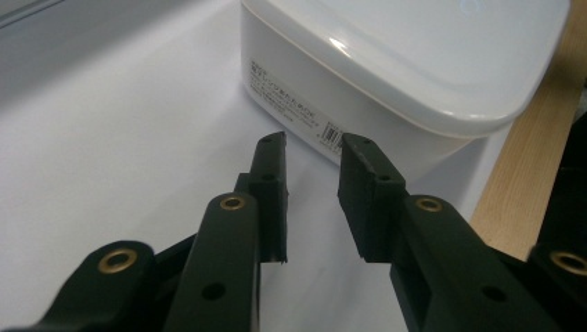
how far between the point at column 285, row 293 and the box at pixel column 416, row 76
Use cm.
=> 8.9
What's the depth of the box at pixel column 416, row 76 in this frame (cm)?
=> 8.3
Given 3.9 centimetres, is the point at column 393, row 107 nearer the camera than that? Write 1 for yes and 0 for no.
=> 0
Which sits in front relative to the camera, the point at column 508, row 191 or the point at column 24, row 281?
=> point at column 24, row 281
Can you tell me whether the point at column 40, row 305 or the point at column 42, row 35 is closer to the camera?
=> point at column 40, row 305
